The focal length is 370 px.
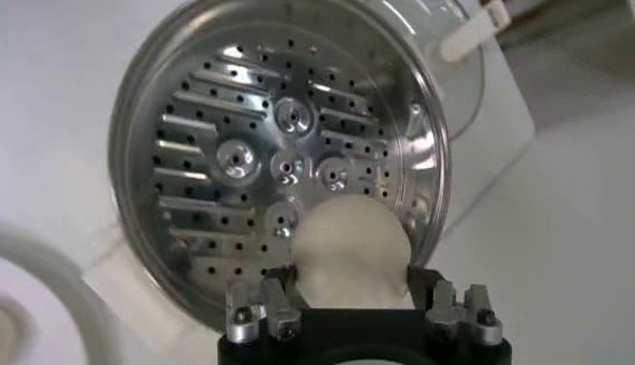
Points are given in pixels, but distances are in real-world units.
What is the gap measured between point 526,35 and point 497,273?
4.328 feet

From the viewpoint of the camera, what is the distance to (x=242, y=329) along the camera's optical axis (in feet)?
0.471

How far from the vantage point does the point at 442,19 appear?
0.662 meters

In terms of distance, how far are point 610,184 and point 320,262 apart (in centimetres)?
51.5

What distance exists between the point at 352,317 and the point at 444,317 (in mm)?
39

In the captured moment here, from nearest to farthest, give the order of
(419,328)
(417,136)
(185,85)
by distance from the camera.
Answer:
(419,328) < (185,85) < (417,136)

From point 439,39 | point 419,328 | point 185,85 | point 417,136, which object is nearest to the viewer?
point 419,328

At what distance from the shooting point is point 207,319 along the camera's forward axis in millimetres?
276

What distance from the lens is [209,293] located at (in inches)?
13.24

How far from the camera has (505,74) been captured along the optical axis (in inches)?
28.55

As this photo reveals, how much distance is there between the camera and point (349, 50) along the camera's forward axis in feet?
1.293

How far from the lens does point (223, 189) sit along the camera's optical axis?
347 millimetres

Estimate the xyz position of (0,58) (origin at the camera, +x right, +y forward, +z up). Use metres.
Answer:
(-0.332, 0.401, 0.130)

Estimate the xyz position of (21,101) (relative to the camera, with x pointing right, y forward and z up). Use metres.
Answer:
(-0.316, 0.406, 0.087)

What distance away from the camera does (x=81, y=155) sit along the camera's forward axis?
0.425 metres

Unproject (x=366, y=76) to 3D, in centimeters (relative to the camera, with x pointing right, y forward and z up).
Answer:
(5.6, 41.1, 11.9)

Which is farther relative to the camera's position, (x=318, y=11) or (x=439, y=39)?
(x=439, y=39)

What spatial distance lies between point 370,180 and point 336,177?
0.043 meters

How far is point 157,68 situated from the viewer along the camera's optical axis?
29.4 centimetres

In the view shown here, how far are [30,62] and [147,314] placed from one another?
0.326 metres

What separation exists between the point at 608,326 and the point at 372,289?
356mm

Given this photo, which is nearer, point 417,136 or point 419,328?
point 419,328

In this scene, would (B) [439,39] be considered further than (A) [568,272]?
Yes
